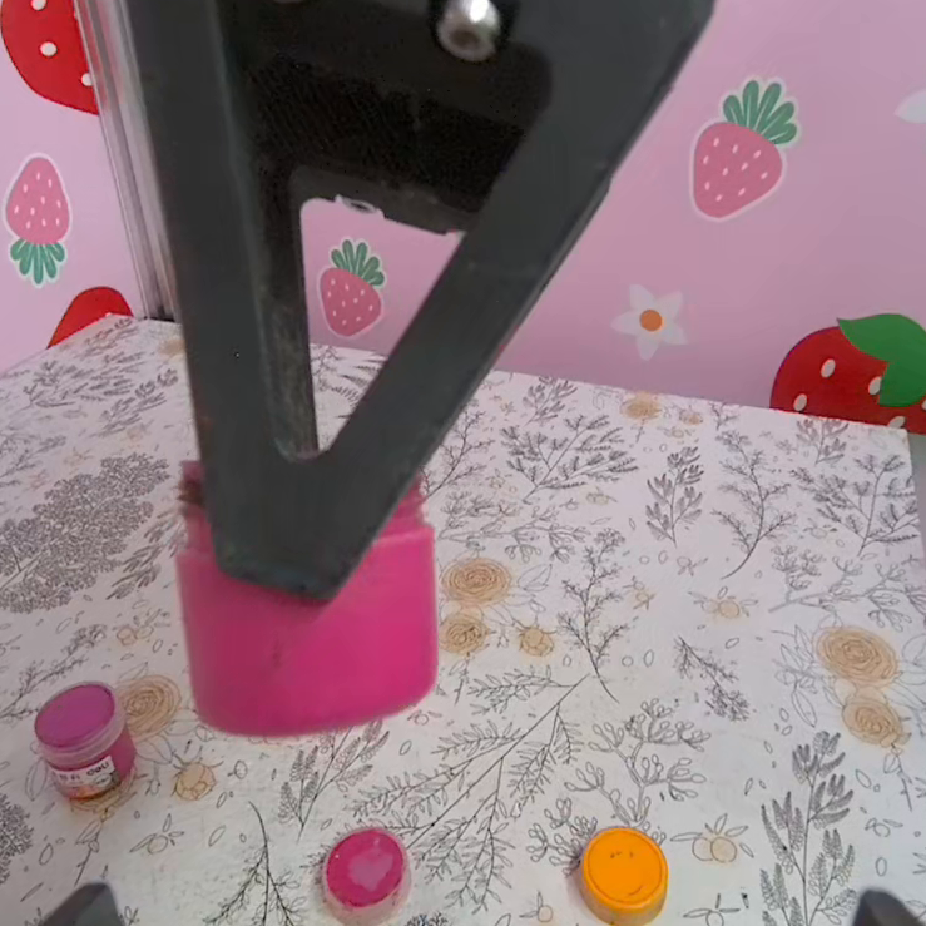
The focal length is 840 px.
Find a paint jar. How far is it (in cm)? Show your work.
Location: (83, 736)
Opposite edges: (65, 690), (103, 793)
Size in the image = √((103 − 65)² + (793 − 690)²) = 110 px
True size ≈ 4.3 cm
Distance from the camera = focal length × true size / size in the image = 840 × 4.3 / 110 = 32.8 cm
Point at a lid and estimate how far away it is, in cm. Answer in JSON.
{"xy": [627, 876], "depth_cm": 30.9}
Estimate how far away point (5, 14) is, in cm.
63.1
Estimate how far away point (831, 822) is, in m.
0.337
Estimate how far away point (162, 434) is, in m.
0.597
